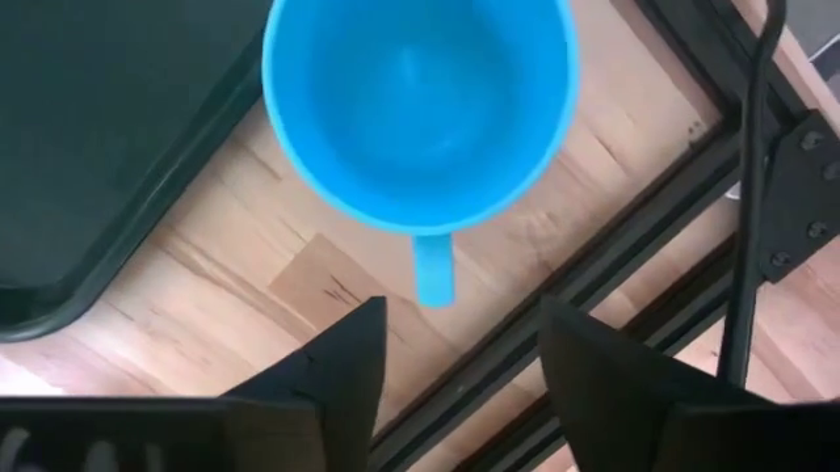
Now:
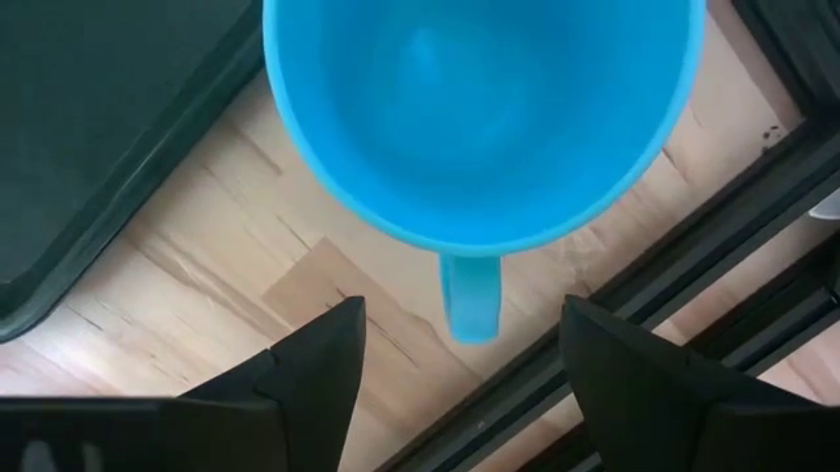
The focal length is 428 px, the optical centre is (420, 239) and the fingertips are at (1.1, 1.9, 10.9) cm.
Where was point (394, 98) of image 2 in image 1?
[372, 113]
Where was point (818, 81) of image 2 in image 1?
[725, 84]
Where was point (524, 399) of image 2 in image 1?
[497, 364]
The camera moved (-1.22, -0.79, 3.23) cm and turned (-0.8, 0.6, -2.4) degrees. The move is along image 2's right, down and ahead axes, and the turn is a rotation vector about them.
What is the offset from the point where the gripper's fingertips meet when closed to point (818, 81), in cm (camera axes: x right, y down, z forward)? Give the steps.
Match in image 1: (725, 84)
Lens distortion: small
Corrected for the turn = (725, 84) rotated by (0.8, -0.6, 2.4) degrees = (726, 91)
Parallax in x = 726 - 818 = -92 px
Pixels from centre = 726 - 420 = 306 px
Depth = (focal length × move right - pixels from centre × move ahead) / parallax = (428 × (-1.22) - 306 × 3.23) / (-92) = (-522.16 - 988.38) / (-92) = -1510.54 / (-92) = 16.4 cm
Right of the camera ≈ 15.4 cm
Down from the camera ≈ -6.1 cm
Offset = (right, down, depth) - fingertips = (15.4, -6.1, 16.4) - (1.1, 1.9, 10.9) = (14.3, -8.0, 5.5) cm
Would closing now pinch that exact spot? no
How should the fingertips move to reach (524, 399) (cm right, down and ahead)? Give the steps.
Match in image 1: (497, 364)
Lens distortion: small
Corrected for the turn = (497, 364) rotated by (0.8, -0.6, 2.4) degrees = (487, 360)
Parallax in y = 360 - 399 = -39 px
Pixels from centre = 360 - 239 = 121 px
Depth = (focal length × move down - pixels from centre × move ahead) / parallax = (428 × (-0.79) - 121 × 3.23) / (-39) = (-338.12 - 390.83) / (-39) = -728.95 / (-39) = 18.7 cm
Right of the camera = (x - centre x) × depth / focal length = (524 - 420) × 18.7 / 428 = 4.5 cm
Down from the camera = (y - centre y) × depth / focal length = (399 - 239) × 18.7 / 428 = 7.0 cm
Offset = (right, down, depth) - fingertips = (4.5, 7.0, 18.7) - (1.1, 1.9, 10.9) = (3.4, 5.1, 7.8) cm
Would closing now pinch that exact spot? no
